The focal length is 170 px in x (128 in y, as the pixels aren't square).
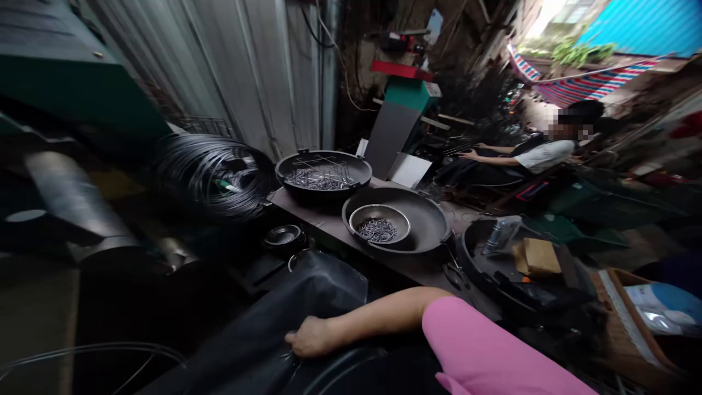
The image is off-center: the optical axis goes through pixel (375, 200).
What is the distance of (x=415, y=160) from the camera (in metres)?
1.663

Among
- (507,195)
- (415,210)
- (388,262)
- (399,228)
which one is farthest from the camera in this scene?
(507,195)

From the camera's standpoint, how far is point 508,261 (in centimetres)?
68.2

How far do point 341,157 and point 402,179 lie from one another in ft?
3.155

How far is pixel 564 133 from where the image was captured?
3.921 ft

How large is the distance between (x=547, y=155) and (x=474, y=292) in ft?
4.243

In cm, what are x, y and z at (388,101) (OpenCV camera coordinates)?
(10.2, -104.4, 138.2)

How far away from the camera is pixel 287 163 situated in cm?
77.6

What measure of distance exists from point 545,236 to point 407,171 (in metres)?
1.222

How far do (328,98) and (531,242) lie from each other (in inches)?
66.39

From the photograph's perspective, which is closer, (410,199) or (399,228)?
(399,228)

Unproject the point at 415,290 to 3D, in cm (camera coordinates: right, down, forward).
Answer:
(7.3, 21.6, 31.5)

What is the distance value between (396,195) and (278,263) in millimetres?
809

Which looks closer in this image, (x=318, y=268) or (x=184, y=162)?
(x=184, y=162)

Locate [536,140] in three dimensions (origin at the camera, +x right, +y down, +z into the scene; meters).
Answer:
(1.164, -0.574, 1.256)

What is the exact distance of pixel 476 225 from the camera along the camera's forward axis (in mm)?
681

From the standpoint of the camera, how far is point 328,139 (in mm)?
1589

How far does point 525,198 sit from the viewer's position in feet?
4.655

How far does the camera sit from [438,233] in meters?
0.674

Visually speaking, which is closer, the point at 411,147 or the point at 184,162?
the point at 184,162

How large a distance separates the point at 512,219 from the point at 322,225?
2.211 feet

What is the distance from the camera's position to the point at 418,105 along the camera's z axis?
4.314ft

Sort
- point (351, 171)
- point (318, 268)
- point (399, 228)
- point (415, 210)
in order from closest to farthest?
point (318, 268)
point (399, 228)
point (415, 210)
point (351, 171)
